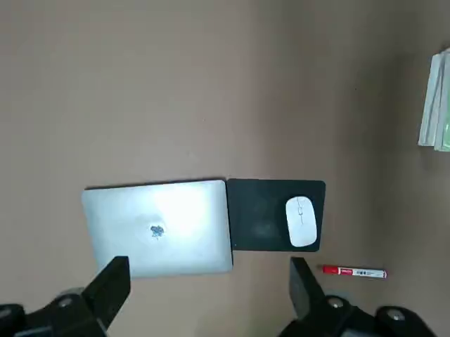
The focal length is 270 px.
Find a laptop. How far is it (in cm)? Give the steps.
Position in the image: (171, 227)
Edge pixels: (90, 235), (229, 225)
Apparent span = sqrt((229 - 90)^2 + (235 - 225)^2) = 139 px
Real span ≈ 30.6 cm
Depth = focal length * real span / apparent span = 270 * 30.6 / 139 = 59.4 cm
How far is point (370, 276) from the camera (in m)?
0.60
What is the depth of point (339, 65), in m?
0.52
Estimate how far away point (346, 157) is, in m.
0.56
